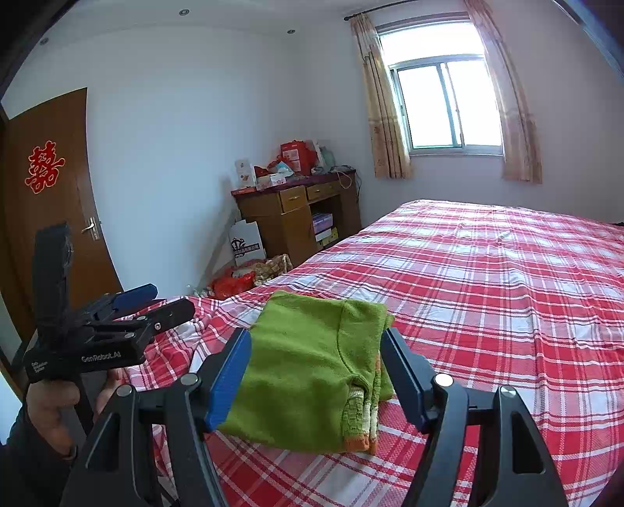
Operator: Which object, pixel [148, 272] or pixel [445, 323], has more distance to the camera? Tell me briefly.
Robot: It would be pixel [148, 272].
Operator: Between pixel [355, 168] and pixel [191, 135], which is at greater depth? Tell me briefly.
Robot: Pixel [355, 168] is the farther one.
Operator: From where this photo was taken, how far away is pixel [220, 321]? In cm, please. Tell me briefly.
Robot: It's about 48cm away.
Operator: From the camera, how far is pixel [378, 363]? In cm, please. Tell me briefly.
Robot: Its depth is about 28cm.
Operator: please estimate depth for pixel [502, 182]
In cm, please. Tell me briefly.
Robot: Roughly 152cm.
